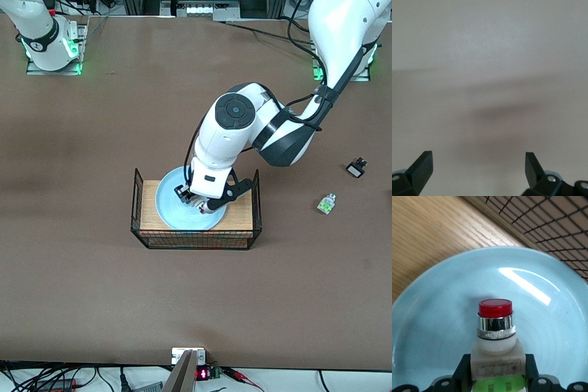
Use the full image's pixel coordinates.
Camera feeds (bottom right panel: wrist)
The vector from the red button at (495, 333) to the pale blue plate at (421, 333) has a length of 62 mm.
The estimated depth of the red button at (495, 333) from the camera is 138 mm.
The spot at pixel (550, 213) lies at roughly 110 mm from the camera.
The camera sees the spot at pixel (436, 350) at a depth of 169 mm.
